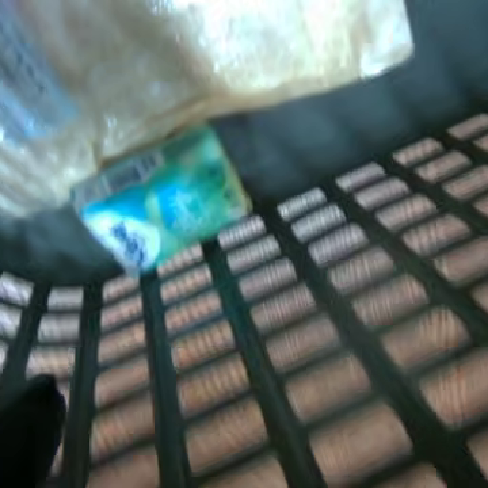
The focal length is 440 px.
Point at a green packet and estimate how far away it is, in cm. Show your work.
Pixel: (159, 202)
Endpoints: (95, 236), (230, 164)
Apparent size = sqrt((230 - 95)^2 + (236 - 164)^2) = 153 px
Physical size: about 7.4 cm
Distance = focal length * physical size / apparent size = 440 * 7.4 / 153 = 21.3 cm
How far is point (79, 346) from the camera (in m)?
0.211
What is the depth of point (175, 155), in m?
0.214
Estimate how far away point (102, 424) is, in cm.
17.0
